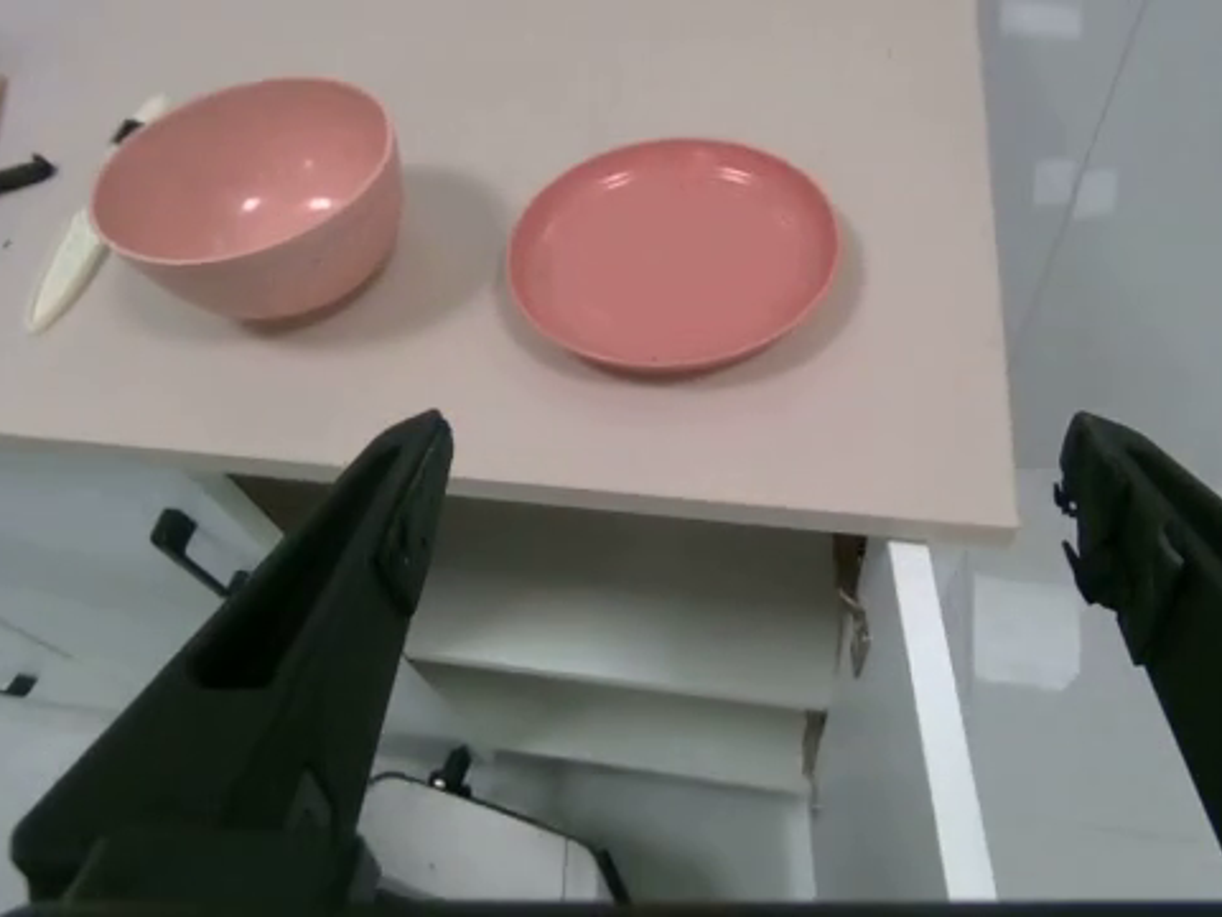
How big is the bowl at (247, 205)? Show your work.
True size ≈ 14.6 cm
Endpoints: (98, 230), (401, 180)
Size in the image = √((401 − 98)² + (230 − 180)²) = 307 px
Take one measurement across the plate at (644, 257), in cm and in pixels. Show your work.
True size ≈ 16.9 cm
Endpoints: (507, 257), (841, 257)
Size in the image = 841 − 507 = 334 px
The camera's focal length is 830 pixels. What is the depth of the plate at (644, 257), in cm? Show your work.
Depth = focal length × true size / size in the image = 830 × 16.9 / 334 = 42.0 cm
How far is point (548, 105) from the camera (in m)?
0.527
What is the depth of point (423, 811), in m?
0.849
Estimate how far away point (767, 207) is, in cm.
44.1
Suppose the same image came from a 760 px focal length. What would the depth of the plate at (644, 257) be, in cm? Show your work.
Depth = focal length × true size / size in the image = 760 × 16.9 / 334 = 38.5 cm
